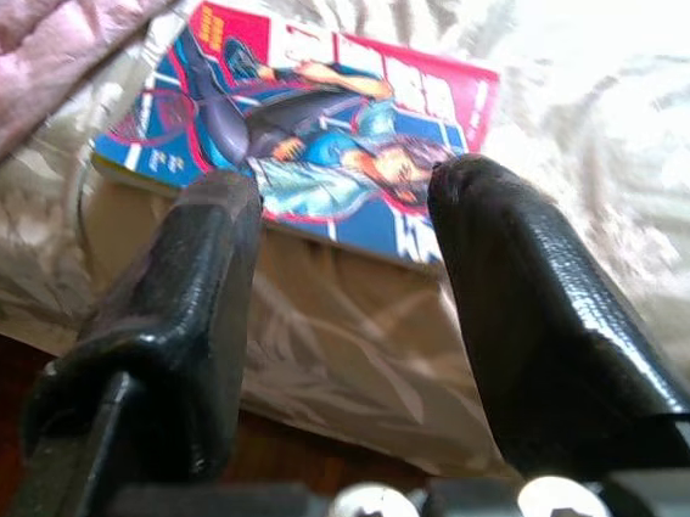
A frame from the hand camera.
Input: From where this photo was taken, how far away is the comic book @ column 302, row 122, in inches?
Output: About 11.3 inches from the camera.
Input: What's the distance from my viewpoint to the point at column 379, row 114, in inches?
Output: It's 11.4 inches away.
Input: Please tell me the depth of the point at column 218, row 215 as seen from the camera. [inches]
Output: The point at column 218, row 215 sits about 2.7 inches away.
